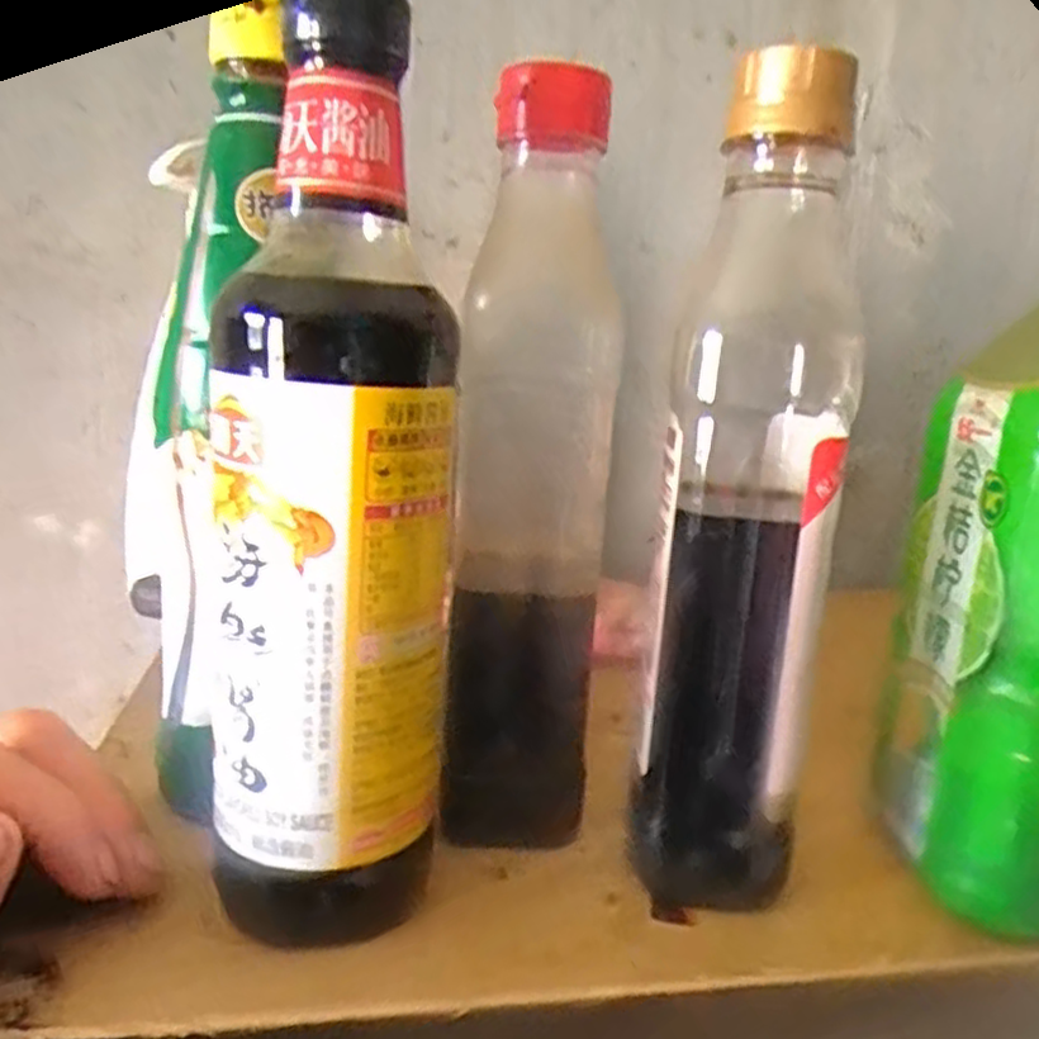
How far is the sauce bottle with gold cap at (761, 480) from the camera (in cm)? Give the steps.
Edge pixels: (800, 44), (716, 910)
Physical span ≈ 25.9 cm
Span in pixels = √((800 - 716)² + (910 - 44)²) = 870 px
Focal length ≈ 870 px
Distance from the camera = focal length × physical span / span in pixels = 870 × 25.9 / 870 = 25.9 cm
